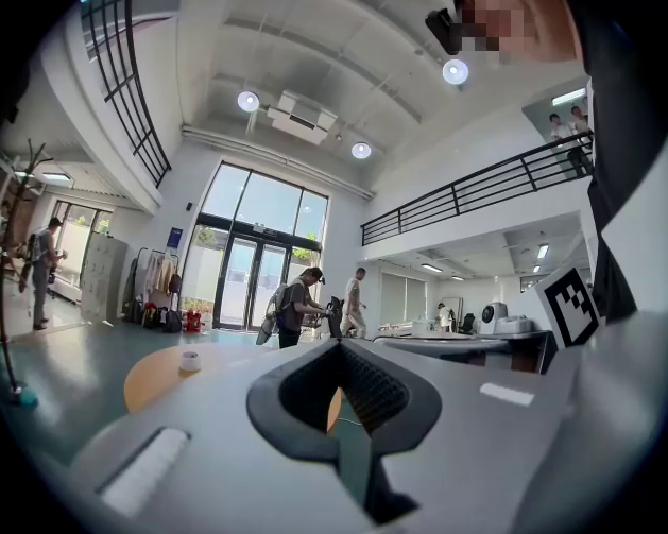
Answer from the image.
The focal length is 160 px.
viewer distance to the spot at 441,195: 2.67 m
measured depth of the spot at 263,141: 3.22 m
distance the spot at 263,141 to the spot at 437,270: 5.82 m
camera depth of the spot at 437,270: 4.10 m
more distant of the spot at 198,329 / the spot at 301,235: the spot at 301,235
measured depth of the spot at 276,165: 3.59 m
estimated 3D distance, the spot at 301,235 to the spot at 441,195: 3.40 m
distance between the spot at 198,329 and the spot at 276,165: 4.20 m
